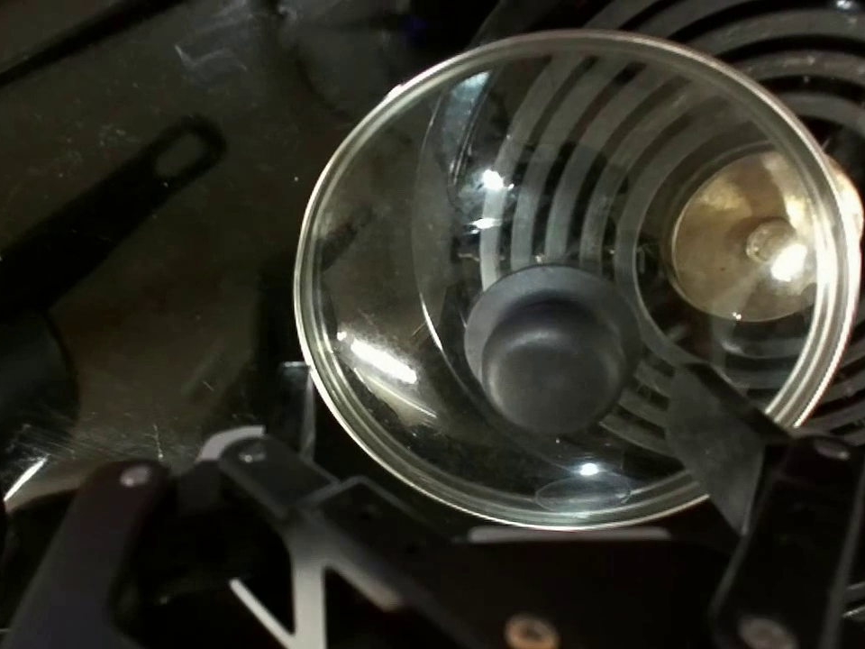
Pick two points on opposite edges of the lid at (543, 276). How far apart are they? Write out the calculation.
Real size: about 19.4 cm
Edges: (298, 259), (855, 299)
Size in the image = sqrt((855 - 298)^2 + (299 - 259)^2) = 558 px
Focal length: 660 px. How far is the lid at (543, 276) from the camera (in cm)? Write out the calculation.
Distance from the camera = focal length * real size / size in the image = 660 * 19.4 / 558 = 22.9 cm
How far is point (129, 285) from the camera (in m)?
0.279
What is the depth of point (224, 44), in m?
0.234
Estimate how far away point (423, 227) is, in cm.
25.1
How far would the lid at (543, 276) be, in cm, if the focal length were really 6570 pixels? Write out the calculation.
Distance from the camera = focal length * real size / size in the image = 6570 * 19.4 / 558 = 228.4 cm
